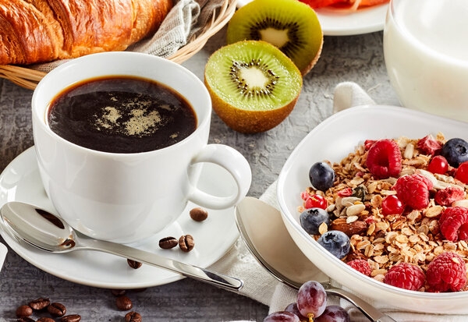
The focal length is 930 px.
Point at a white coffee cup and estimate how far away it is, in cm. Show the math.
Pixel: (129, 175)
Edge pixels: (33, 130), (246, 191)
Size in the image = √((246 - 33)² + (191 - 130)²) = 222 px
Real size ≈ 10.1 cm
Depth = focal length · real size / size in the image = 930 · 10.1 / 222 = 42.3 cm
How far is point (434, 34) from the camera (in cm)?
52.3
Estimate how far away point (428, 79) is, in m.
0.525
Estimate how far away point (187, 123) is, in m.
0.439
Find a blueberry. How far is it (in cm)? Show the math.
Pixel: (335, 243)
Edge pixels: (321, 235), (349, 250)
Size in the image = √((349 - 321)² + (250 - 235)²) = 32 px
Real size ≈ 1.5 cm
Depth = focal length · real size / size in the image = 930 · 1.5 / 32 = 43.6 cm
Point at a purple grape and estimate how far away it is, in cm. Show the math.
Pixel: (311, 299)
Edge pixels: (310, 316), (312, 281)
Size in the image = √((312 - 310)² + (316 - 281)²) = 35 px
Real size ≈ 1.5 cm
Depth = focal length · real size / size in the image = 930 · 1.5 / 35 = 39.9 cm
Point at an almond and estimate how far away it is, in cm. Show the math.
Pixel: (349, 227)
Edge pixels: (331, 224), (366, 228)
Size in the image = √((366 - 331)² + (228 - 224)²) = 35 px
Real size ≈ 1.7 cm
Depth = focal length · real size / size in the image = 930 · 1.7 / 35 = 45.2 cm
